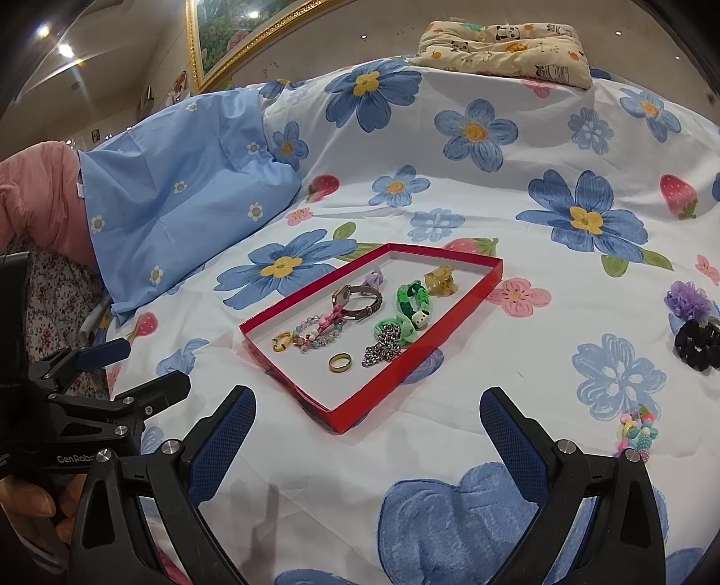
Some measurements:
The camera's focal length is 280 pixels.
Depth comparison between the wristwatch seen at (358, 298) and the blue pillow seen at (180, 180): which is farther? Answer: The blue pillow
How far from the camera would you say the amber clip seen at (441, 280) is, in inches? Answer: Approximately 13.2 in
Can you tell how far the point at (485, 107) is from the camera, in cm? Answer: Approximately 43.8 cm
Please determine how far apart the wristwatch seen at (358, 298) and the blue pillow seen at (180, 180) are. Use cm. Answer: Approximately 74.2 cm
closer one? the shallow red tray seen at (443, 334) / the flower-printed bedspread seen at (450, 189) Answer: The shallow red tray
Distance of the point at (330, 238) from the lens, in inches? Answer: Approximately 22.2 in
